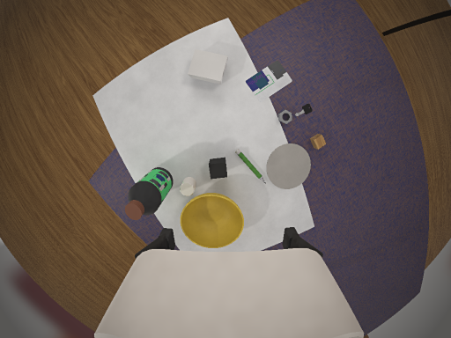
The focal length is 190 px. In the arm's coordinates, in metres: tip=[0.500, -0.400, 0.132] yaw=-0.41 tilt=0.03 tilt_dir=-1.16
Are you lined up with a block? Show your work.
Block: pixel (218, 168)
Spot straight below the gripper: (225, 167)
Gap right in the image ≈ -0.014 m
Gap up in the image ≈ -0.003 m
Image right, in the arm's axes = (cos(yaw), sin(yaw)) = (cos(-0.41), sin(-0.41)) = (0.917, -0.399)
Image up, in the arm's axes = (-sin(yaw), cos(yaw)) = (0.399, 0.917)
Move = gap right × image right + gap up × image up = -0.014 × (0.917, -0.399) + (-0.003) × (0.399, 0.917) = (-0.014, 0.003) m
New position = tip + move = (0.500, -0.400) + (-0.014, 0.003) = (0.486, -0.397) m
Length of the move = √((-0.014)² + 0.003²) = 0.014 m
Lined up (within 0.02 m)? 0.014 < 0.02, so yes
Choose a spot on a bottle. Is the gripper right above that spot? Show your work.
Bottle: pixel (148, 193)
Spot straight below the gripper: (225, 167)
Gap right in the image ≈ -0.129 m
Gap up in the image ≈ -0.024 m
Image right, in the arm's axes = (cos(yaw), sin(yaw)) = (cos(-0.41), sin(-0.41)) = (0.917, -0.399)
Image up, in the arm's axes = (-sin(yaw), cos(yaw)) = (0.399, 0.917)
Move = gap right × image right + gap up × image up = -0.129 × (0.917, -0.399) + (-0.024) × (0.399, 0.917) = (-0.128, 0.029) m
New position = tip + move = (0.500, -0.400) + (-0.128, 0.029) = (0.372, -0.371) m
Length of the move = √((-0.128)² + 0.029²) = 0.131 m
Lined up (within 0.02 m)? 0.131 ≥ 0.02, so no
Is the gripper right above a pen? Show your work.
Pen: pixel (249, 165)
Spot straight below the gripper: (225, 167)
Gap right in the image ≈ 0.051 m
Gap up in the image ≈ -0.005 m
Image right, in the arm's axes = (cos(yaw), sin(yaw)) = (cos(-0.41), sin(-0.41)) = (0.917, -0.399)
Image up, in the arm's axes = (-sin(yaw), cos(yaw)) = (0.399, 0.917)
Move = gap right × image right + gap up × image up = 0.051 × (0.917, -0.399) + (-0.005) × (0.399, 0.917) = (0.045, -0.025) m
New position = tip + move = (0.500, -0.400) + (0.045, -0.025) = (0.545, -0.425) m
Length of the move = √(0.045² + (-0.025)²) = 0.051 m
Lined up (within 0.02 m)? 0.051 ≥ 0.02, so no
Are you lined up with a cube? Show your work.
Cube: pixel (318, 141)
Spot straight below the gripper: (225, 167)
Gap right in the image ≈ 0.197 m
Gap up in the image ≈ 0.049 m
Image right, in the arm's axes = (cos(yaw), sin(yaw)) = (cos(-0.41), sin(-0.41)) = (0.917, -0.399)
Image up, in the arm's axes = (-sin(yaw), cos(yaw)) = (0.399, 0.917)
Move = gap right × image right + gap up × image up = 0.197 × (0.917, -0.399) + 0.049 × (0.399, 0.917) = (0.200, -0.034) m
New position = tip + move = (0.500, -0.400) + (0.200, -0.034) = (0.700, -0.434) m
Length of the move = √(0.200² + (-0.034)²) = 0.203 m
Lined up (within 0.02 m)? 0.203 ≥ 0.02, so no
